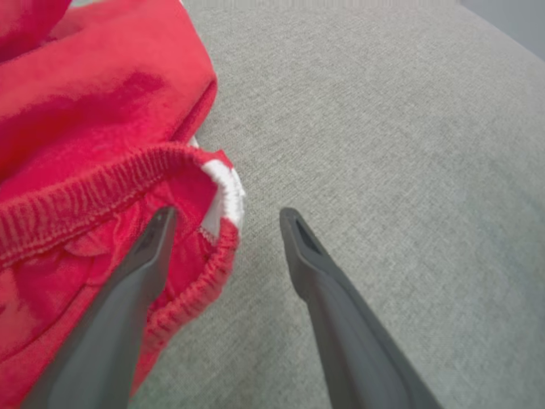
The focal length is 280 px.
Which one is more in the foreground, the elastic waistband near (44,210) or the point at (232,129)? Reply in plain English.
Of the point at (232,129) and the elastic waistband near (44,210), the one nearer the lens is the elastic waistband near (44,210).
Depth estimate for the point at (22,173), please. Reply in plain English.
From the viewpoint of this photo, the point at (22,173) is 8.0 centimeters away.
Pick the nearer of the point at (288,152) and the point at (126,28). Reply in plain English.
Out of the point at (288,152) and the point at (126,28), closest to the camera is the point at (126,28).
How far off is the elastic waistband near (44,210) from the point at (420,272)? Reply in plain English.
A straight line from the point at (420,272) to the elastic waistband near (44,210) would be 15.1 centimeters long.
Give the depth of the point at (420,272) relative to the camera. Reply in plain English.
The distance between the lens and the point at (420,272) is 13.7 centimeters.
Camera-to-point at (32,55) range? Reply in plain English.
Measured from the camera, the point at (32,55) is 8.1 centimeters away.
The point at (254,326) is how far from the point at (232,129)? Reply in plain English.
A straight line from the point at (232,129) to the point at (254,326) would be 9.3 centimeters long.
